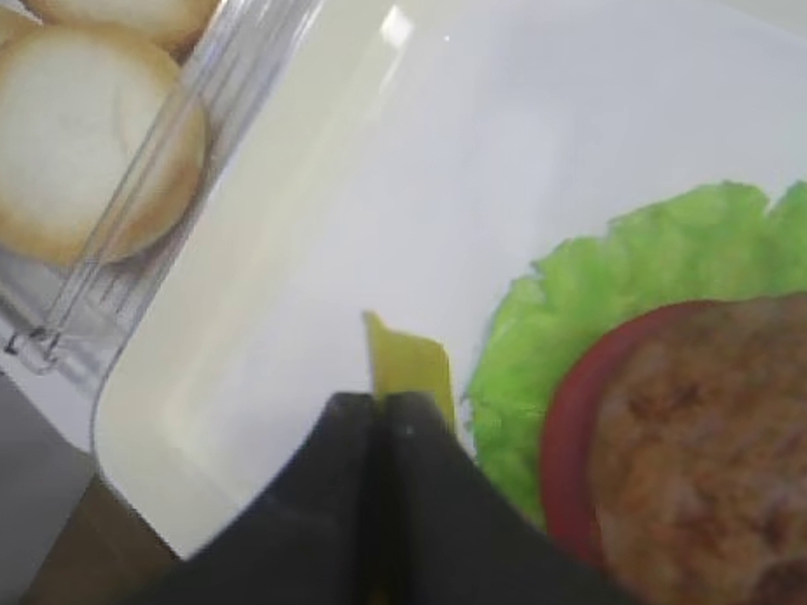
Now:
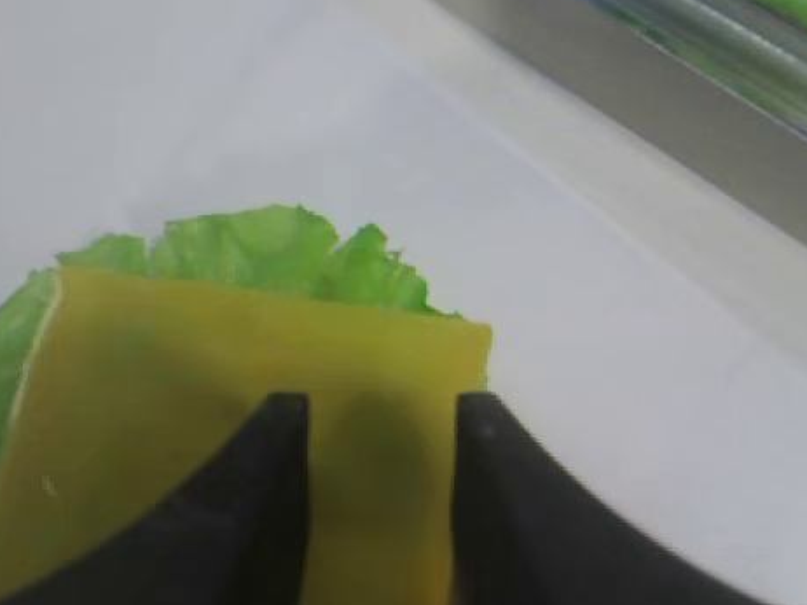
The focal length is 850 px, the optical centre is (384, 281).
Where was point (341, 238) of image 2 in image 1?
[772, 200]
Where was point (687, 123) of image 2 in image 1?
out of view
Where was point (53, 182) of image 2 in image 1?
[498, 214]
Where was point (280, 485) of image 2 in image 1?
on the gripper
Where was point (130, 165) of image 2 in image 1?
[556, 186]
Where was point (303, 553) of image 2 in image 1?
on the gripper
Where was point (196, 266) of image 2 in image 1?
[644, 250]
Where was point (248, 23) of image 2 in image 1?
[631, 44]
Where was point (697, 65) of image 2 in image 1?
out of view
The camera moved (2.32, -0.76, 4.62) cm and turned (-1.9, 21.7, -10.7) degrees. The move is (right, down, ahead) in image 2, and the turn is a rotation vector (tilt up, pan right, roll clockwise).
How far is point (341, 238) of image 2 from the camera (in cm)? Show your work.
Match in image 1: (772, 200)
Lens distortion: small
With the camera's turn undone = (772, 200) rotated by (1.9, -21.7, 10.7) degrees = (438, 219)
Disparity in x = 438 - 341 = 97 px
Pixels from centre = 438 - 384 = 54 px
Depth = (focal length * move right - pixels from centre * move ahead) / disparity = (850 * 2.32 - 54 * 4.62) / 97 = (1972 - 249.48) / 97 = 1722.52 / 97 = 17.8 cm
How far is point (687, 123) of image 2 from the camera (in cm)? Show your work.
Match in image 1: out of view, so can't triangulate
Depth by eye ~ 19.7 cm
